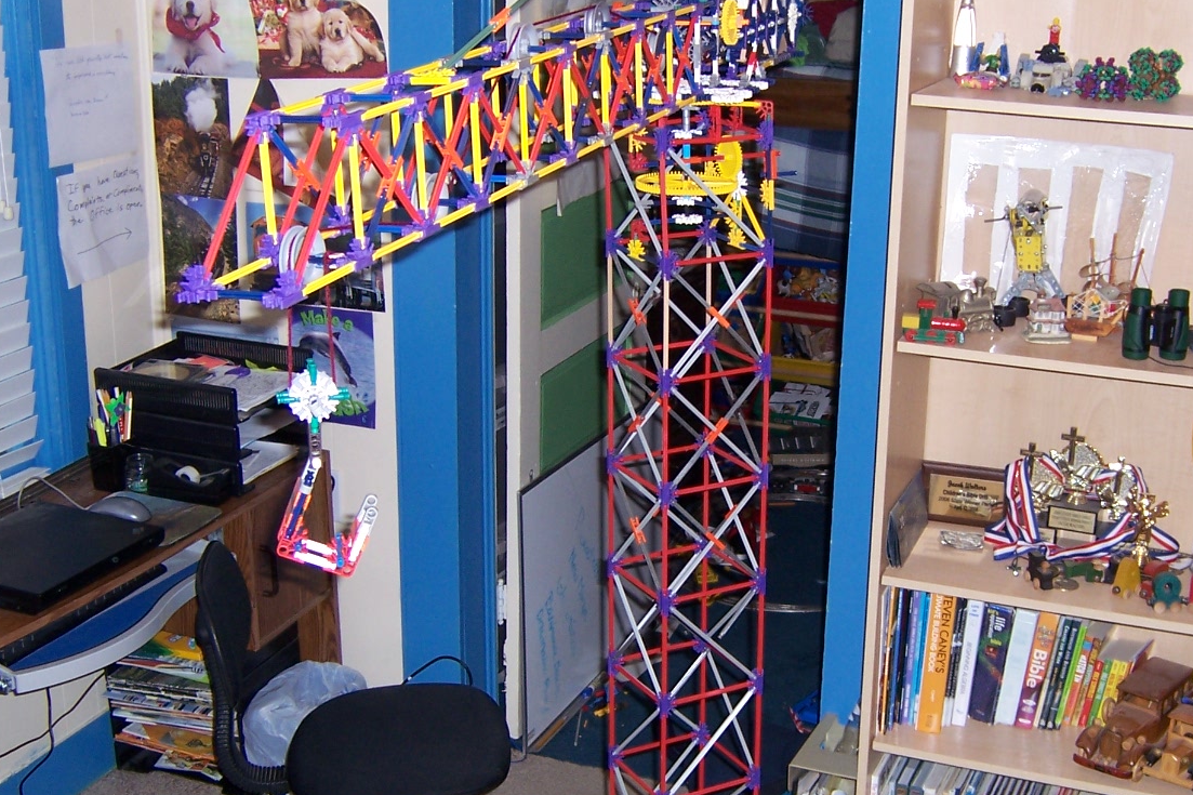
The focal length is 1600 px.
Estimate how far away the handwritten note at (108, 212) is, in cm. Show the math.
Opposite edges: (101, 159), (101, 277)
Physical span ≈ 23.3 cm
Span in pixels = 277 − 159 = 118 px
Distance = focal length × physical span / span in pixels = 1600 × 23.3 / 118 = 315.9 cm
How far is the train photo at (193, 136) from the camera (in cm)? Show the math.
Opposite edges: (190, 76), (197, 196)
Physical span ≈ 24.4 cm
Span in pixels = √((197 − 190)² + (196 − 76)²) = 120 px
Distance = focal length × physical span / span in pixels = 1600 × 24.4 / 120 = 325.3 cm
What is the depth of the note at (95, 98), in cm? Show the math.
Opposite edges: (82, 46), (92, 160)
Physical span ≈ 22.1 cm
Span in pixels = √((92 − 82)² + (160 − 46)²) = 114 px
Distance = focal length × physical span / span in pixels = 1600 × 22.1 / 114 = 310.2 cm
